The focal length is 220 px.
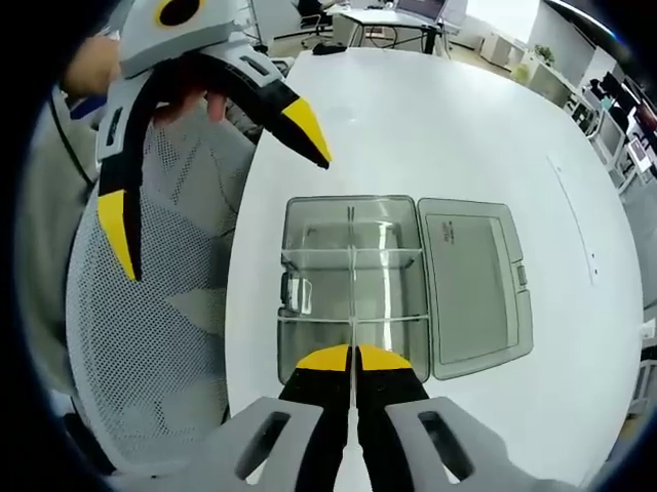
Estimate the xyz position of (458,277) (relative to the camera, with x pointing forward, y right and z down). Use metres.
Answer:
(0.183, 0.106, 0.027)

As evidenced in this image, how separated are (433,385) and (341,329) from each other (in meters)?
0.112

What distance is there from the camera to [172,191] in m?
0.187

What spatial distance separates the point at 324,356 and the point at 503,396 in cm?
23.7

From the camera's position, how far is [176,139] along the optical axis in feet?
0.576

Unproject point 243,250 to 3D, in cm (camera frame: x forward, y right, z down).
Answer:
(22.7, -11.5, 0.2)

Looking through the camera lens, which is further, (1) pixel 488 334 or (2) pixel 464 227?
(2) pixel 464 227

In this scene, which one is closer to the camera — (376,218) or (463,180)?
(376,218)

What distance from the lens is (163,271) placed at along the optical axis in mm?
175

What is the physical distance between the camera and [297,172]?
262 millimetres

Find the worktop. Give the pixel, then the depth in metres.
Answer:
[431, 123], 0.297 metres

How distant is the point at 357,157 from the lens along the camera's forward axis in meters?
0.269

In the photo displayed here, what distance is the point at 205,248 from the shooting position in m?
0.225

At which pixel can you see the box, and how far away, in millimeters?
(308, 286), 210 millimeters

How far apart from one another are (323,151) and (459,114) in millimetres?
358

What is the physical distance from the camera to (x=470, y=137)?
28.7cm

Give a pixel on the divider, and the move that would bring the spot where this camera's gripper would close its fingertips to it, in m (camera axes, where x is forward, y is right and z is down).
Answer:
[352,282], offset (0.083, -0.004, -0.023)

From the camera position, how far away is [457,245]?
19.2 cm

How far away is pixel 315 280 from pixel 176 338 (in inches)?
6.89

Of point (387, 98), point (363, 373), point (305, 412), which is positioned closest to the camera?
point (305, 412)
